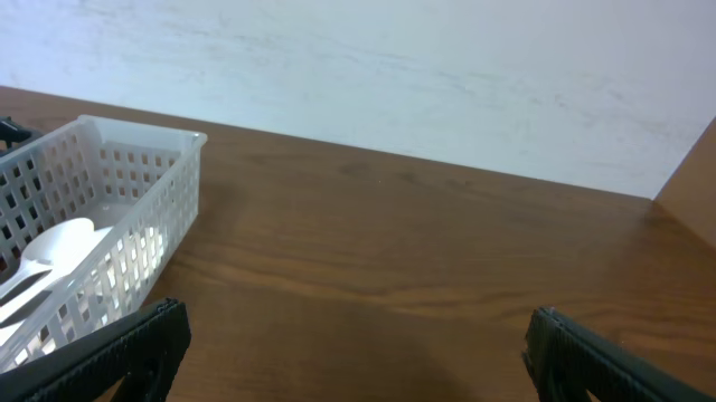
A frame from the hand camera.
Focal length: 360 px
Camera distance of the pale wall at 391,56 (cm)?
54.0 cm.
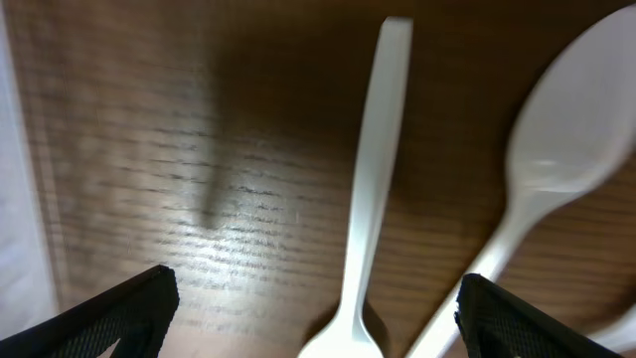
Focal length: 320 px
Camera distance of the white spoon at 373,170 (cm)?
10.6 cm.
